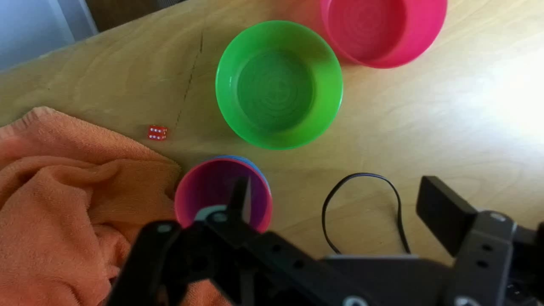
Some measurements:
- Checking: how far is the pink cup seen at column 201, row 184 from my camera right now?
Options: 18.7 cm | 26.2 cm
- 26.2 cm
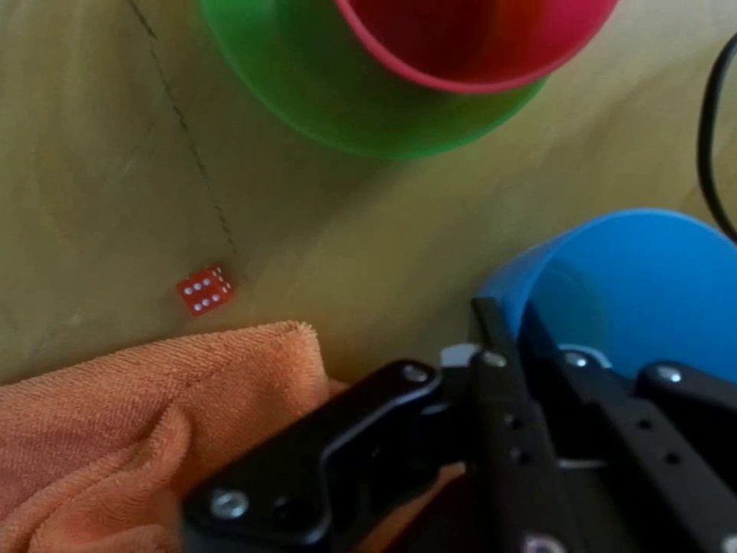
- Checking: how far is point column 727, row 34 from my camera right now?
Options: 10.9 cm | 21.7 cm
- 21.7 cm
